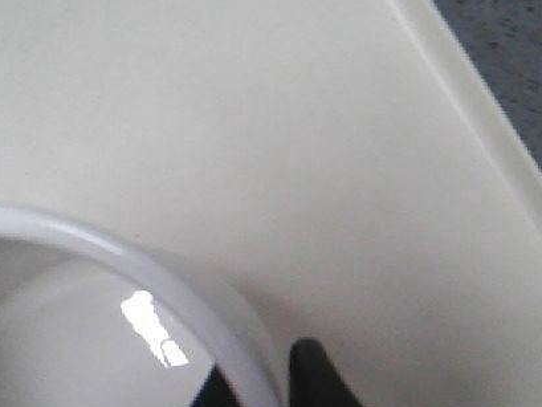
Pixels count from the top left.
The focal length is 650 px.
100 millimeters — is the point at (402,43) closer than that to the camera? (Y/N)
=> N
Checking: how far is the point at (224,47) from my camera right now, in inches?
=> About 9.6 inches.
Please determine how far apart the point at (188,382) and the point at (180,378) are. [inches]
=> Close to 0.1 inches.
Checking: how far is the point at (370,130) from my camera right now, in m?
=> Estimated at 0.249 meters.
